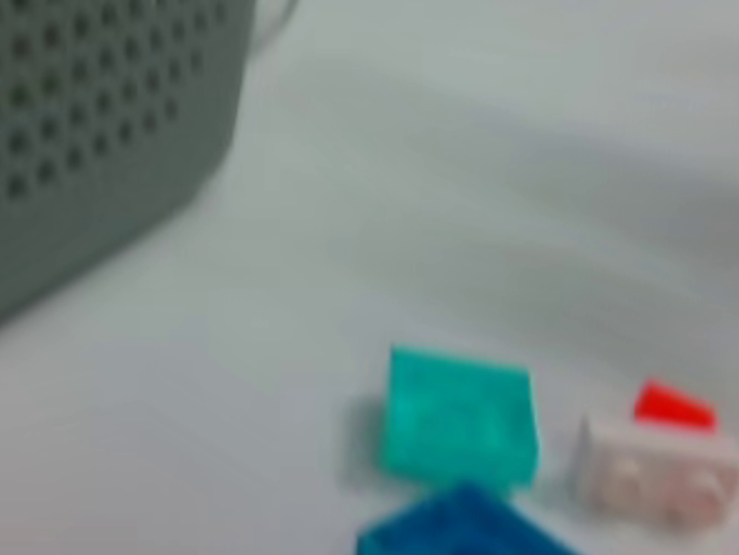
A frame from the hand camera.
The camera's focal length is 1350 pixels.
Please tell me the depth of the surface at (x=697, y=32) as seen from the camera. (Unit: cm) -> Its depth is about 59.9 centimeters.
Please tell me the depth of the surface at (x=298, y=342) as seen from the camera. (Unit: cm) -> Its depth is about 32.6 centimeters.
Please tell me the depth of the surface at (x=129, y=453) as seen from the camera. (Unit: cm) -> Its depth is about 27.9 centimeters.
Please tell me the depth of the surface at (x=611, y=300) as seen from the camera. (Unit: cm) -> Its depth is about 37.2 centimeters.
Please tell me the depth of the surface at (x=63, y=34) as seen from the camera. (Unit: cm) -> Its depth is about 28.1 centimeters.
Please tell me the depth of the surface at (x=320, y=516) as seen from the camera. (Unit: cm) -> Its depth is about 27.3 centimeters.
